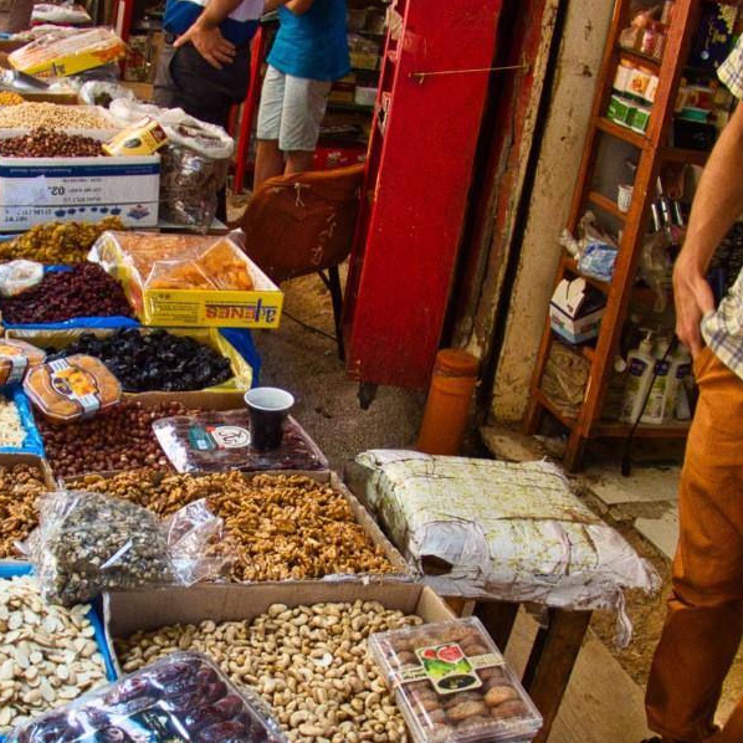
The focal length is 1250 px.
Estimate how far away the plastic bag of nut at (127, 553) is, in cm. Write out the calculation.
Opposite edges: (24, 554), (221, 520)
Physical size ≈ 37.1 cm
Size in pixels = √((221 − 24)² + (554 − 520)²) = 200 px
Depth = focal length × physical size ÷ size in pixels = 1250 × 37.1 ÷ 200 = 231.9 cm
